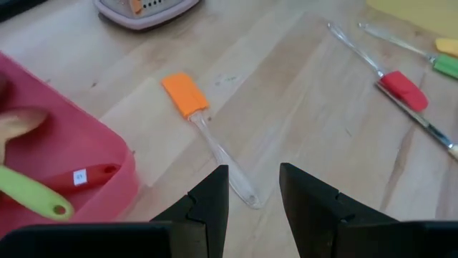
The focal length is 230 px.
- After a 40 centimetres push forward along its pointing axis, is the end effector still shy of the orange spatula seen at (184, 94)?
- No
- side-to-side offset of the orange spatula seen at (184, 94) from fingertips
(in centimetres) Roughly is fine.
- Left by 6 centimetres
